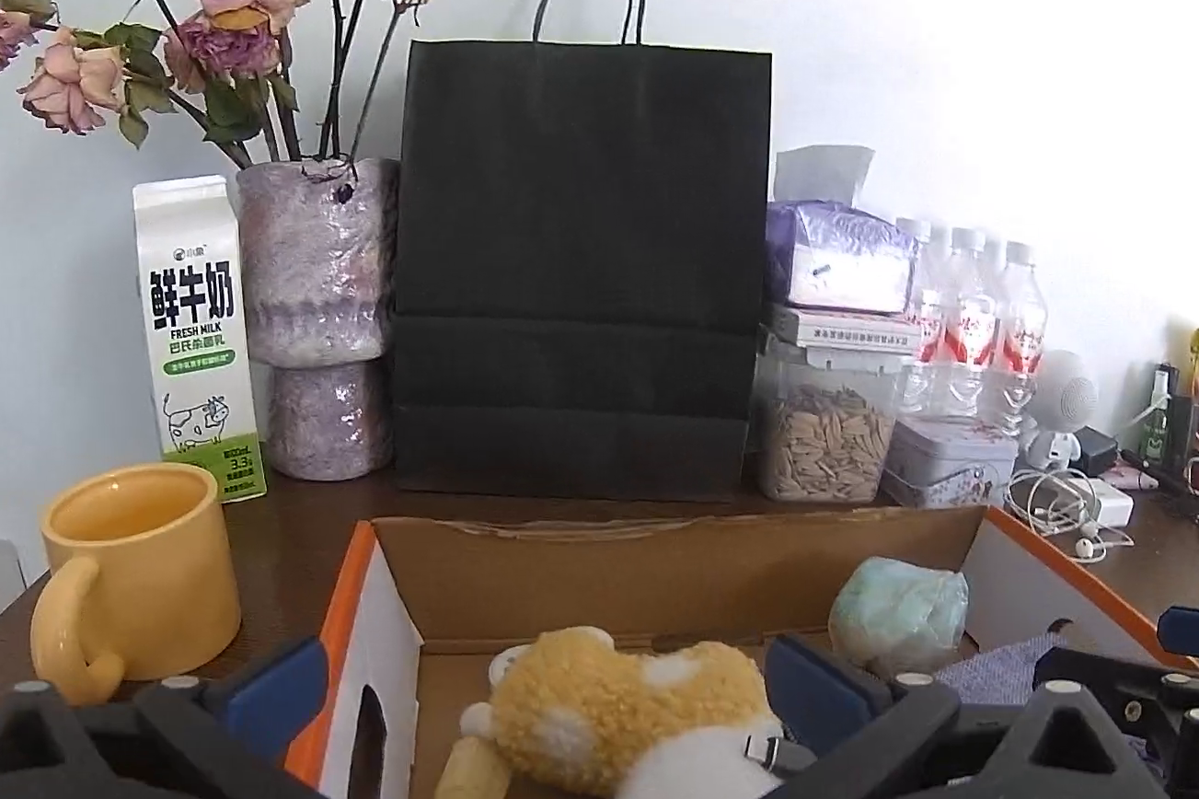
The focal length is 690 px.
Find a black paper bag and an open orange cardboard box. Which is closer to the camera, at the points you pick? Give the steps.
Black paper bag: pixel (581, 272), depth: about 45.0 cm
Open orange cardboard box: pixel (369, 621), depth: about 24.7 cm
Comparison: 24.7 < 45.0
Closer: open orange cardboard box
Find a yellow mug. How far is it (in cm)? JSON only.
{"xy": [139, 584], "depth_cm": 25.9}
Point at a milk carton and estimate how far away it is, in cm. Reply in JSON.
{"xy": [199, 336], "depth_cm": 41.3}
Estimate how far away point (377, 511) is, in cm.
46.6
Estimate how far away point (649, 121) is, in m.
0.414
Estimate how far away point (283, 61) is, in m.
0.354
